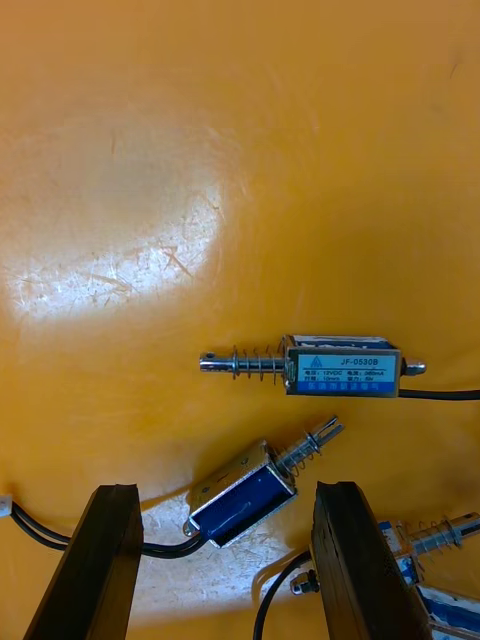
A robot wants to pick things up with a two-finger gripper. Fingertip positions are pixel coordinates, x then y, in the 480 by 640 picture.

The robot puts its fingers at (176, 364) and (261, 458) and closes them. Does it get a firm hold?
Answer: No

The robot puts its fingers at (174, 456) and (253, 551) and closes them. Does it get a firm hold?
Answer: Yes

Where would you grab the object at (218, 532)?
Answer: [[203, 440], [281, 530]]

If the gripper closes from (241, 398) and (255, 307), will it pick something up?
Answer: Yes

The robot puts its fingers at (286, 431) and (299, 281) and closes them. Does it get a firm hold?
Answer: Yes

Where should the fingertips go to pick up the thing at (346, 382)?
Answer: [[291, 418], [296, 297]]

